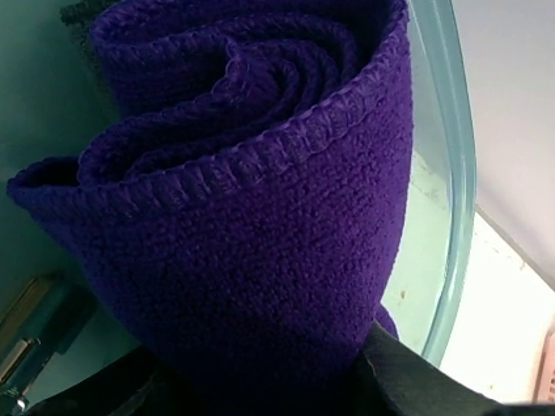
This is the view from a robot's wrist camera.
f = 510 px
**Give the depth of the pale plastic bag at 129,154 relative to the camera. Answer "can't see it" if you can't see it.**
can't see it

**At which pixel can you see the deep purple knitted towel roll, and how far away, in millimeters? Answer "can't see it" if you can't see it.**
249,217, 71 millimeters

